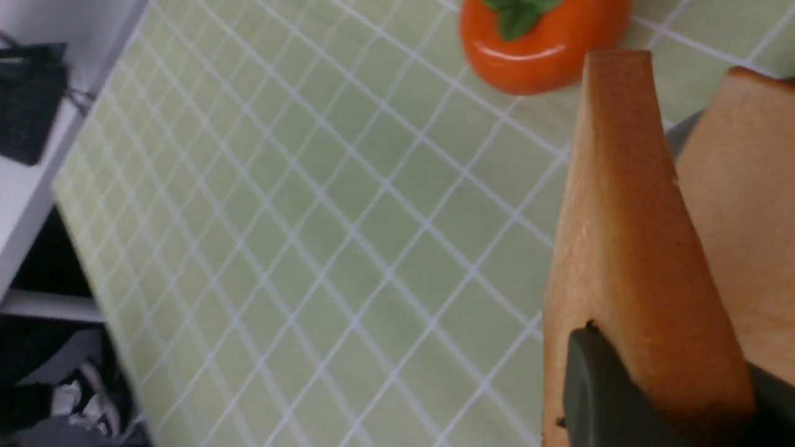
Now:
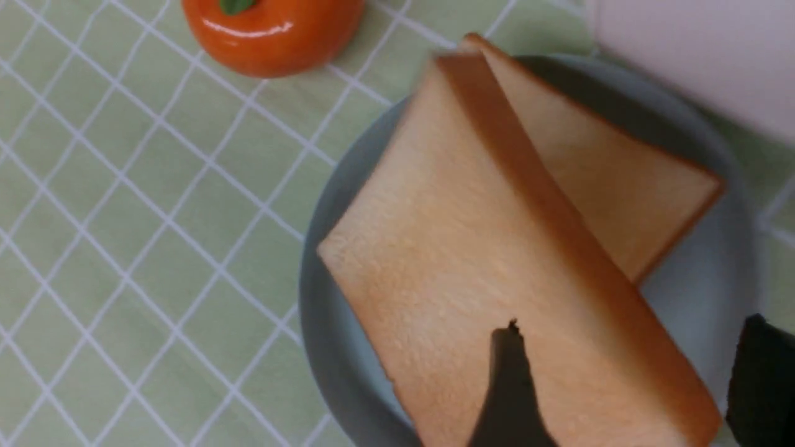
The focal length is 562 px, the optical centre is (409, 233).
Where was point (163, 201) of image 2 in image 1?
[422, 207]
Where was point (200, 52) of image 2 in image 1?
[461, 74]
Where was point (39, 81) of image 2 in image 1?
[319, 104]
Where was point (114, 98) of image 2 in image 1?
[382, 117]
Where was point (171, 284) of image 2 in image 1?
[428, 281]
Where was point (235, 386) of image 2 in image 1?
[486, 379]
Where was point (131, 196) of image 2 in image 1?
[394, 202]
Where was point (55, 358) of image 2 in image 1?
[328, 338]
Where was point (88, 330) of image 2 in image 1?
[356, 317]
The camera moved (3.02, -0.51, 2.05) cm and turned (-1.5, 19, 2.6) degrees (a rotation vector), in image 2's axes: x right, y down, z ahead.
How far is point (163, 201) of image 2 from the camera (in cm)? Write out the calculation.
Match in image 1: (422, 207)
Lens distortion: small
With the camera's turn undone = (422, 207) rotated by (1.5, -19, -2.6) degrees = (228, 194)
Shift in x = 228 - 163 = 65 px
Pixels from centre = 228 - 409 = -181 px
Depth = (focal length * move right - pixels from centre * move ahead) / shift = (562 * 3.02 - (-181) * 2.05) / 65 = (1697.24 - (-371.05)) / 65 = 2068.29 / 65 = 31.8 cm
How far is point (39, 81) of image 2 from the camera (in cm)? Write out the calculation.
Match in image 1: (319, 104)
Lens distortion: small
With the camera's turn undone = (319, 104) rotated by (1.5, -19, -2.6) degrees = (100, 81)
Shift in x = 100 - 39 = 61 px
Pixels from centre = 100 - 409 = -309 px
Depth = (focal length * move right - pixels from centre * move ahead) / shift = (562 * 3.02 - (-309) * 2.05) / 61 = (1697.24 - (-633.45)) / 61 = 2330.69 / 61 = 38.2 cm
